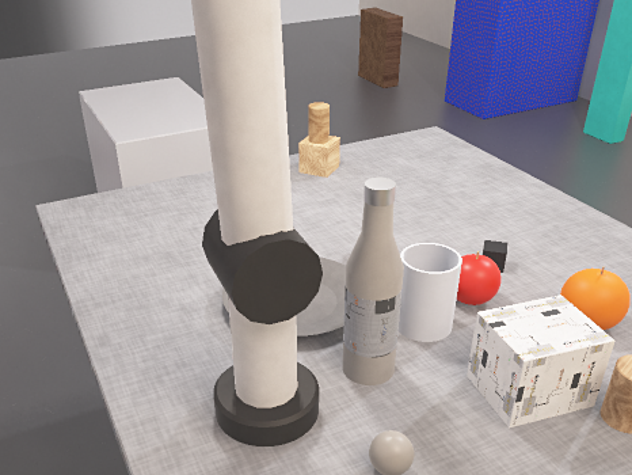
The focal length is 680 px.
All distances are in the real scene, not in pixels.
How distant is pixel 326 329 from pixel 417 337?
0.111m

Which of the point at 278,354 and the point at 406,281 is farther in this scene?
the point at 406,281

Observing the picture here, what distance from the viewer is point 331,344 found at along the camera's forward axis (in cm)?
81.5

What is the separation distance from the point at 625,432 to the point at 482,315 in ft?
0.605

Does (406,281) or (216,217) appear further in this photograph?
(406,281)

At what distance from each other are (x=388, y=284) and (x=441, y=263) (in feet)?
0.566

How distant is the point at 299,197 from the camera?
117.3 centimetres

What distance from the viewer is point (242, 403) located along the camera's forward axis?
2.200 feet

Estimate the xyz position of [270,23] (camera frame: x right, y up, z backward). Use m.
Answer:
(-0.033, 0.151, -0.498)

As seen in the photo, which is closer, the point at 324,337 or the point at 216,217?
the point at 216,217

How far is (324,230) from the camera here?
1070mm

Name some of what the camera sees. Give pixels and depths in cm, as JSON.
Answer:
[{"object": "ball", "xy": [391, 453], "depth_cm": 61.2}, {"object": "cube", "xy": [319, 156], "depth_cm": 123.3}, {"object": "bottle", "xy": [373, 291], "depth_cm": 68.8}]

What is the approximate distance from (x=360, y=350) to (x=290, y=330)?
0.121m

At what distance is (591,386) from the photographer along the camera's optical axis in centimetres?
70.4

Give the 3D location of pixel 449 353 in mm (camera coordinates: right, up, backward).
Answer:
(159, -138, -801)

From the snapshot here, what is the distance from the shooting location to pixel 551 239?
3.430ft

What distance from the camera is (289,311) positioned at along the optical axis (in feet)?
1.974

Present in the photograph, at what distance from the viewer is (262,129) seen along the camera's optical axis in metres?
0.528
